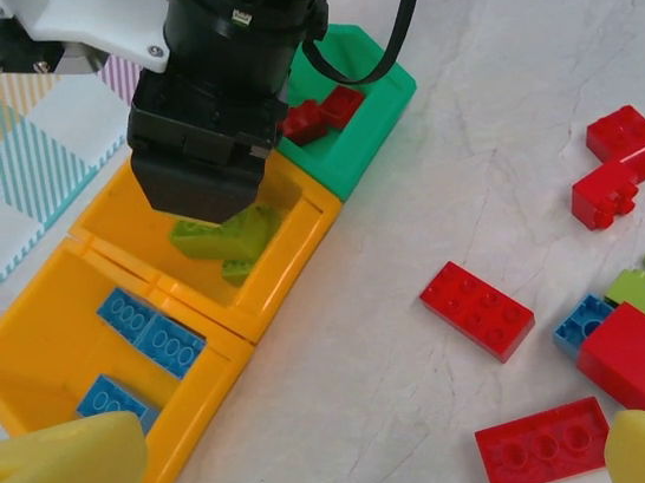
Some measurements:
Input: Is the blue brick located at (594, 309) right of the gripper or left of it?
Output: right
Input: Looking at the image, is the red lego located at (492, 319) situated on the gripper's left or right?
Output: right
Input: Operator check: the lime brick located at (633, 286) left or right of TCP?
Output: right
Input: Along the approach direction, how far must the gripper still advance to reach the red lego located at (492, 319)? In metres, please. Leave out the unit.
Output: 0.162
